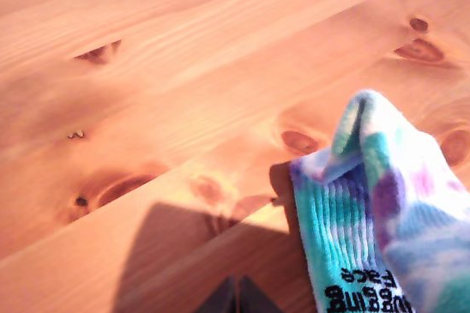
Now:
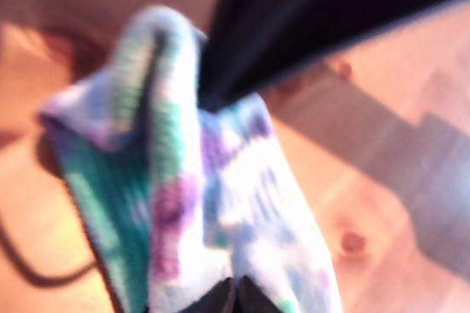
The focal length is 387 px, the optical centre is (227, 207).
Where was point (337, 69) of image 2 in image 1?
out of view
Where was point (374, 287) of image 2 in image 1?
out of view
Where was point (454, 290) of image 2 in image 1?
out of view
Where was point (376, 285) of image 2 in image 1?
out of view
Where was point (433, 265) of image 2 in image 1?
out of view
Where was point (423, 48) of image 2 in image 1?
out of view
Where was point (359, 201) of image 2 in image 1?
out of view
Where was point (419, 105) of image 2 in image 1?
out of view
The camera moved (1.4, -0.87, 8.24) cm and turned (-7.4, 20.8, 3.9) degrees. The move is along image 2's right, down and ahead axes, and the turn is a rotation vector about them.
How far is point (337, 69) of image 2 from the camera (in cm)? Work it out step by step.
Match in image 1: out of view, so can't triangulate
Depth by eye ≈ 22.7 cm
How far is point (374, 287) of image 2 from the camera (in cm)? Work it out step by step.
Match in image 1: out of view, so can't triangulate
Depth by eye ≈ 19.8 cm
